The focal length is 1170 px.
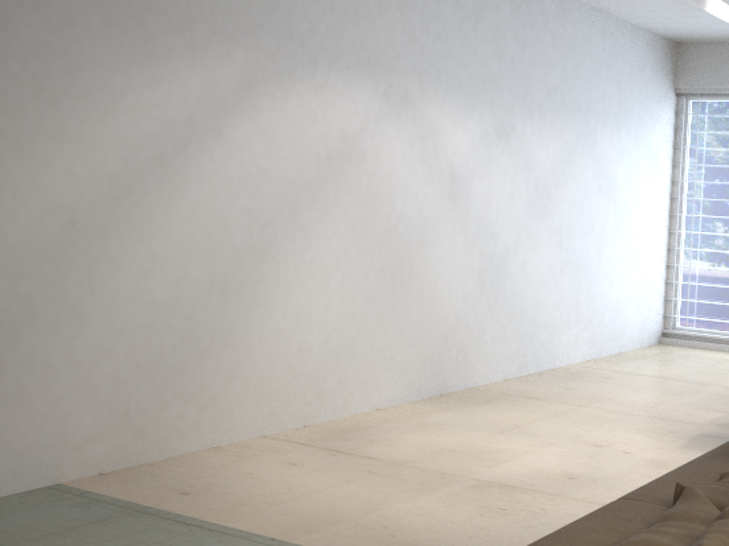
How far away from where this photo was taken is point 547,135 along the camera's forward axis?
24.6 feet

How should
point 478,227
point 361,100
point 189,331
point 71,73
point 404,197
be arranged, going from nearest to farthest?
point 71,73 < point 189,331 < point 361,100 < point 404,197 < point 478,227

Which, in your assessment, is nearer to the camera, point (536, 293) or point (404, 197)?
point (404, 197)

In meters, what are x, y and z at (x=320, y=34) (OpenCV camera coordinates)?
(-0.21, -1.12, 5.43)

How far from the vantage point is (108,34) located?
14.4 feet

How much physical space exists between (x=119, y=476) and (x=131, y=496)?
29 centimetres

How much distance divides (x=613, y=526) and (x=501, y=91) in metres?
5.30

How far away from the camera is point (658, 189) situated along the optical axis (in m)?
9.28

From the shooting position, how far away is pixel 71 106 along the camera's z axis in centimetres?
428

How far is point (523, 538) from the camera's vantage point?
396 centimetres

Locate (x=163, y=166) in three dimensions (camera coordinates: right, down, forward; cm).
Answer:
(-80, -42, 468)

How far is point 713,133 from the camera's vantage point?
9.40 meters

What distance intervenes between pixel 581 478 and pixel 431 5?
2.72 m

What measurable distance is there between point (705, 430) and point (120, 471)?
9.82 feet

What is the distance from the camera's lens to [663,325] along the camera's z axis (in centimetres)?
961

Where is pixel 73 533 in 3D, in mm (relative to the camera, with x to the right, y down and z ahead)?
(-908, 812, 3834)

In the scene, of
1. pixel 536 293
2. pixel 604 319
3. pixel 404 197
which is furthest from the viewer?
pixel 604 319

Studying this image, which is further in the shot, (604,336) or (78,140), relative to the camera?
(604,336)

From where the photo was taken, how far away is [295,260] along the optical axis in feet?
17.8

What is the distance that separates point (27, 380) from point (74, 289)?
0.36m

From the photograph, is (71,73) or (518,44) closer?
(71,73)

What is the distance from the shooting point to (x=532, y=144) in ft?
24.1

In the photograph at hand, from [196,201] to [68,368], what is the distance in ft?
2.89
